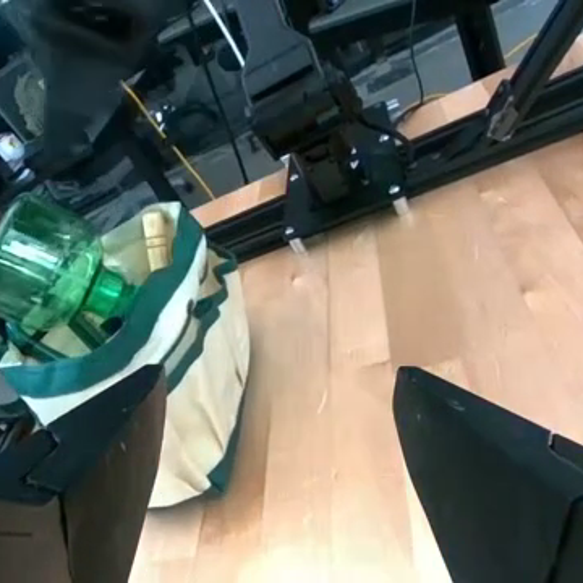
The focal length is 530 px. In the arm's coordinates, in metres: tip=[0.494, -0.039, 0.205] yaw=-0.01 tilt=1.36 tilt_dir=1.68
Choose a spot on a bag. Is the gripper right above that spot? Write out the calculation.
Bag: at (196, 392)
Where the gripper would land: below the image
Offset right in the image ≈ -0.106 m
Offset up in the image ≈ 0.165 m
Image right, in the arm's axes = (cos(yaw), sin(yaw)) = (cos(-0.01), sin(-0.01)) = (1.000, -0.010)
Image up, in the arm's axes = (-sin(yaw), cos(yaw)) = (0.010, 1.000)
Move = offset right · image right + offset up · image up = -0.106 · (1.000, -0.010) + 0.165 · (0.010, 1.000) = (-0.104, 0.166) m
Target = tip + move = (0.494, -0.039) + (-0.104, 0.166) = (0.390, 0.127) m
Distance to move = √((-0.104)² + 0.166²) = 0.196 m
Lined up (within 0.02 m)? 0.196 ≥ 0.02, so no
